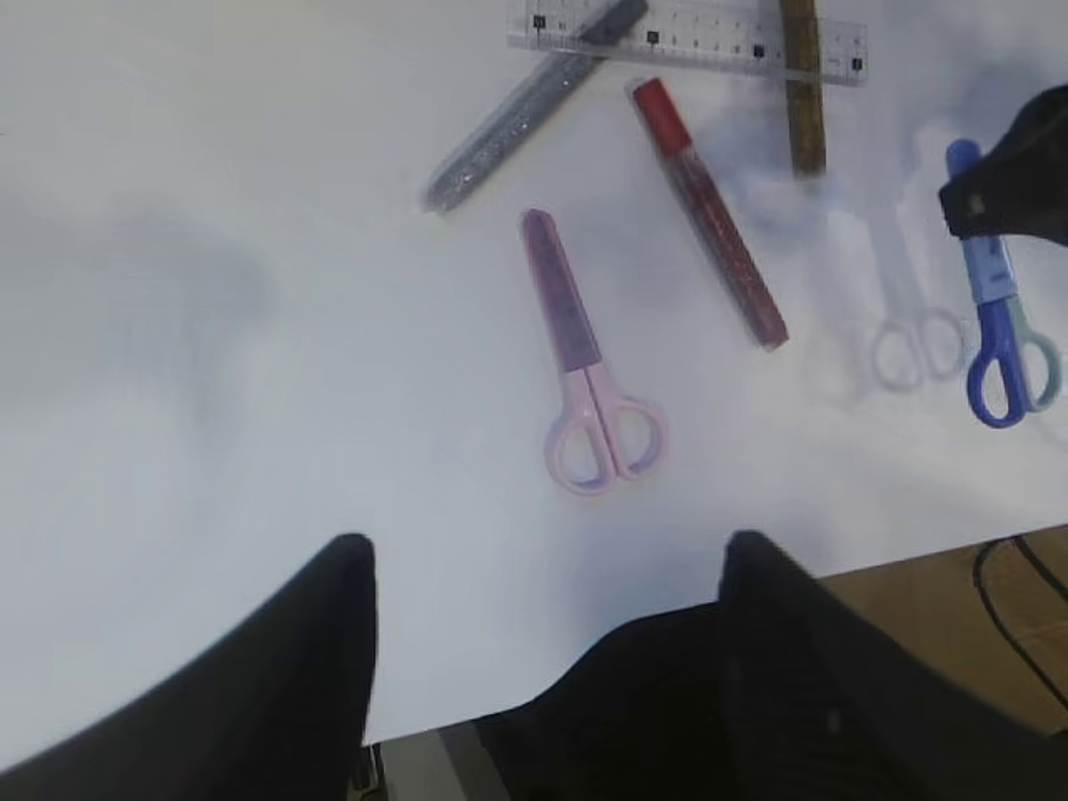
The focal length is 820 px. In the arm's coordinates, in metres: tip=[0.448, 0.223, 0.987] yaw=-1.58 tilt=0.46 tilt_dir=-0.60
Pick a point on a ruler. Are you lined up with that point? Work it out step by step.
Ruler: pixel (680, 34)
Where the gripper would land: (399, 456)
Offset right in the image ≈ 0.119 m
Offset up in the image ≈ 0.181 m
Image right, in the arm's axes = (cos(yaw), sin(yaw)) = (cos(-1.58), sin(-1.58)) = (-0.009, -1.000)
Image up, in the arm's axes = (-sin(yaw), cos(yaw)) = (1.000, -0.009)
Move = offset right · image right + offset up · image up = 0.119 · (-0.009, -1.000) + 0.181 · (1.000, -0.009) = (0.180, -0.121) m
Goal = tip + move = (0.448, 0.223) + (0.180, -0.121) = (0.628, 0.102) m
Length of the move = √(0.180² + (-0.121)²) = 0.217 m
Lined up (within 0.02 m)? 0.217 ≥ 0.02, so no
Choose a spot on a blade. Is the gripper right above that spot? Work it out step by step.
Blade: pixel (561, 304)
Where the gripper would land: (399, 456)
Offset right in the image ≈ 0.067 m
Offset up in the image ≈ 0.064 m
Image right, in the arm's axes = (cos(yaw), sin(yaw)) = (cos(-1.58), sin(-1.58)) = (-0.009, -1.000)
Image up, in the arm's axes = (-sin(yaw), cos(yaw)) = (1.000, -0.009)
Move = offset right · image right + offset up · image up = 0.067 · (-0.009, -1.000) + 0.064 · (1.000, -0.009) = (0.063, -0.068) m
Goal = tip + move = (0.448, 0.223) + (0.063, -0.068) = (0.511, 0.155) m
Length of the move = √(0.063² + (-0.068)²) = 0.093 m
Lined up (within 0.02 m)? 0.093 ≥ 0.02, so no
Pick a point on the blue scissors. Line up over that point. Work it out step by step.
Blue scissors: pixel (1003, 324)
Where the gripper would land: (399, 456)
Offset right in the image ≈ 0.261 m
Offset up in the image ≈ 0.057 m
Image right, in the arm's axes = (cos(yaw), sin(yaw)) = (cos(-1.58), sin(-1.58)) = (-0.009, -1.000)
Image up, in the arm's axes = (-sin(yaw), cos(yaw)) = (1.000, -0.009)
Move = offset right · image right + offset up · image up = 0.261 · (-0.009, -1.000) + 0.057 · (1.000, -0.009) = (0.055, -0.262) m
Goal = tip + move = (0.448, 0.223) + (0.055, -0.262) = (0.503, -0.039) m
Length of the move = √(0.055² + (-0.262)²) = 0.268 m
Lined up to begin with (within 0.02 m)? 0.268 ≥ 0.02, so no
